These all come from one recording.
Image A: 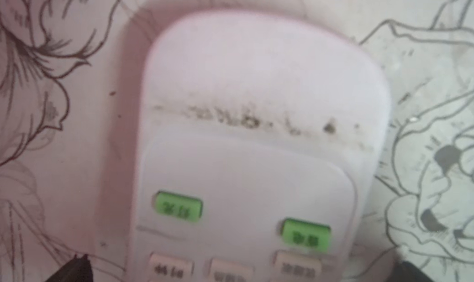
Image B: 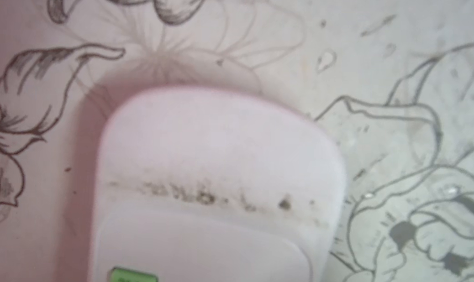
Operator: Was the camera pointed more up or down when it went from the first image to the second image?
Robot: Up
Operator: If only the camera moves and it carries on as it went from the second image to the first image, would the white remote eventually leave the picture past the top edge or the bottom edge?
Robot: The top edge
